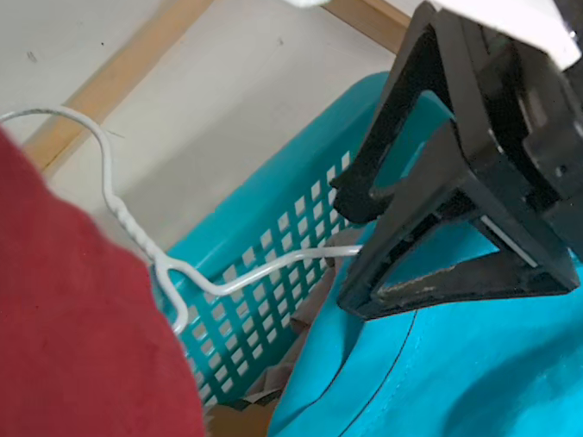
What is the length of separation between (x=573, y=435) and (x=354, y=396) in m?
0.079

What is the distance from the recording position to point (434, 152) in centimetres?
16.8

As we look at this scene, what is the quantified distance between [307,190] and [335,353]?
7.5cm

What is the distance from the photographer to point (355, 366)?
0.209 m

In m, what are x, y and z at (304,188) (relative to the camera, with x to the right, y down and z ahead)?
(0.008, -0.011, 0.259)

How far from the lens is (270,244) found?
258 millimetres

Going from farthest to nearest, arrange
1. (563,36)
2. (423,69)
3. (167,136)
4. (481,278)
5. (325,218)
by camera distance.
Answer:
(167,136) → (325,218) → (423,69) → (481,278) → (563,36)

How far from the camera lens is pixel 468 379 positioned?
198 millimetres

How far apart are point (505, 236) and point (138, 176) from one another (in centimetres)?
25.6

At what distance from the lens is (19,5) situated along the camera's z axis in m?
0.418

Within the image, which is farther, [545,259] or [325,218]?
[325,218]

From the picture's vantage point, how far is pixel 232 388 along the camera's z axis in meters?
0.275

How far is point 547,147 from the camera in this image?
136 millimetres

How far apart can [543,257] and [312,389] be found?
97 millimetres

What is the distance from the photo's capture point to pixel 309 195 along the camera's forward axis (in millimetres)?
264

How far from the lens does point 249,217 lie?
0.239 m

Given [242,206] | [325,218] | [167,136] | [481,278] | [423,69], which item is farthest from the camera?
[167,136]

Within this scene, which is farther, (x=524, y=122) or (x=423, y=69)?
(x=423, y=69)

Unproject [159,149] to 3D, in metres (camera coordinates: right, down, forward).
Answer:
(-0.070, -0.034, 0.379)

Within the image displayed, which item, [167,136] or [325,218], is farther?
[167,136]

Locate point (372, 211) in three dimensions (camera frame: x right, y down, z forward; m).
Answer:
(0.032, -0.002, 0.226)

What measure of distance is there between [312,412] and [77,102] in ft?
0.830

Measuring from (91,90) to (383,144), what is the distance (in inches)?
9.19
